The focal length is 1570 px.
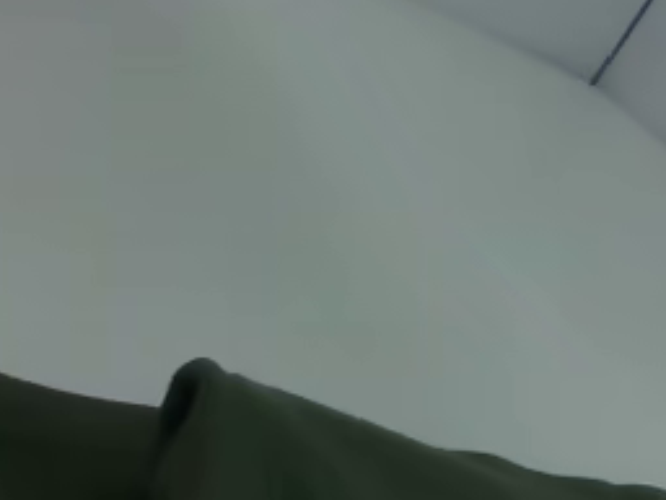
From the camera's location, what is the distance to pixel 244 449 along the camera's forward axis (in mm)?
318

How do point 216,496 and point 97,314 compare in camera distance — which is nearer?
point 216,496

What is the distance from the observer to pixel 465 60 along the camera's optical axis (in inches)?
42.47

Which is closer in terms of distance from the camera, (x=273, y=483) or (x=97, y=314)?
(x=273, y=483)

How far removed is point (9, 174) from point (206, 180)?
109 millimetres

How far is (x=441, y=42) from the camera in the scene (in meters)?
1.096

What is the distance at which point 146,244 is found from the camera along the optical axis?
470 millimetres

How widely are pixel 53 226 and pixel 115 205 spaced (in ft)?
0.145

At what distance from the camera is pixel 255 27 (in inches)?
32.22

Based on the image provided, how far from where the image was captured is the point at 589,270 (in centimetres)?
74.8

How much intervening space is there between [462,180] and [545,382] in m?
0.228

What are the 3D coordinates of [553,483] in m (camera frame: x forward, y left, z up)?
(0.466, -0.065, -0.069)

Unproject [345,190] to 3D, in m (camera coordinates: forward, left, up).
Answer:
(0.647, -0.005, 0.024)

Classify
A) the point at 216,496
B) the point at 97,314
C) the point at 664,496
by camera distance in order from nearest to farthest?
the point at 216,496, the point at 97,314, the point at 664,496

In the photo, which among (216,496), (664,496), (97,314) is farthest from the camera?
(664,496)

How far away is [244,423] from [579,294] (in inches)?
15.76

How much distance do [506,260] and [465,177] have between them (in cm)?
10.5

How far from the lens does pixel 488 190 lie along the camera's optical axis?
2.561 feet

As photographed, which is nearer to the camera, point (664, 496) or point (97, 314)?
point (97, 314)

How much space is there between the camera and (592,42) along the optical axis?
4.246ft

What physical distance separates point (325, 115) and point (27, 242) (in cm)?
33.2

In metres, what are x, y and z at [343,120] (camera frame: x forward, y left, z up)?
(0.749, -0.005, 0.061)

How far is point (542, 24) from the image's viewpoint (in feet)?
4.133
